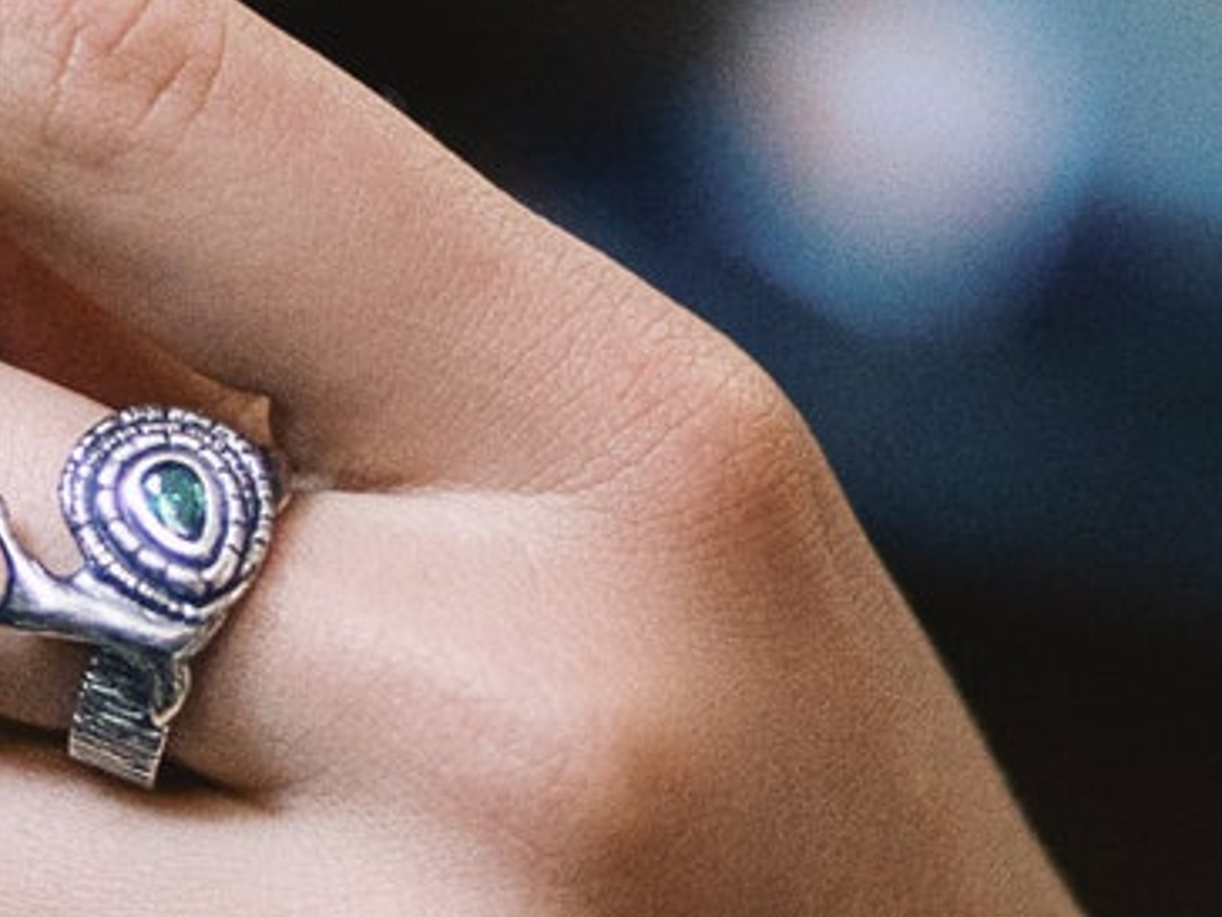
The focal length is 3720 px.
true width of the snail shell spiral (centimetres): 1.3
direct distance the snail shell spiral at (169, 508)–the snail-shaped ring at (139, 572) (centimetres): 0.5
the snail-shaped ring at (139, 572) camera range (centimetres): 22.3
